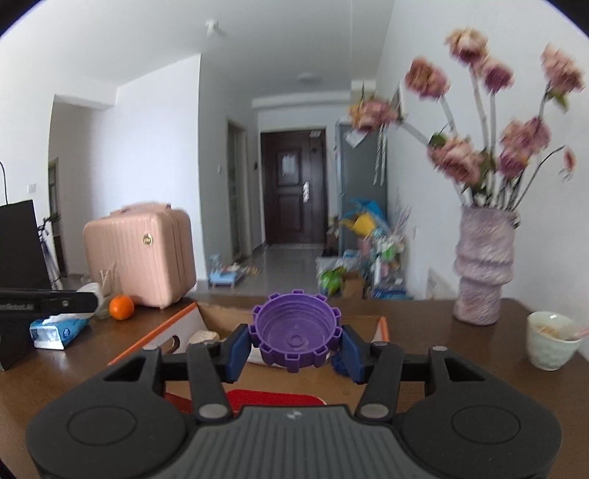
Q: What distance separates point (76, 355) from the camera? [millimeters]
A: 373 mm, roughly.
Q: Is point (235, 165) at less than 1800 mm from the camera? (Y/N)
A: N
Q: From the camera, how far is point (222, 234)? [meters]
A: Somewhere near 3.368 m.
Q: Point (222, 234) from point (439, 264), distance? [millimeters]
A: Roughly 2703 mm in a straight line.
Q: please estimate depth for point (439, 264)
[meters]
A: About 1.263 m from the camera.
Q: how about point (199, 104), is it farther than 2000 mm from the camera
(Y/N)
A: Y
